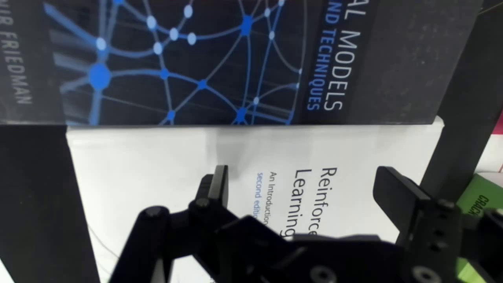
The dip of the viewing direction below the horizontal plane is 59 deg.
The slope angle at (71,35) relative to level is 2 deg.
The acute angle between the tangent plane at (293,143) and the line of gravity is 87 deg.
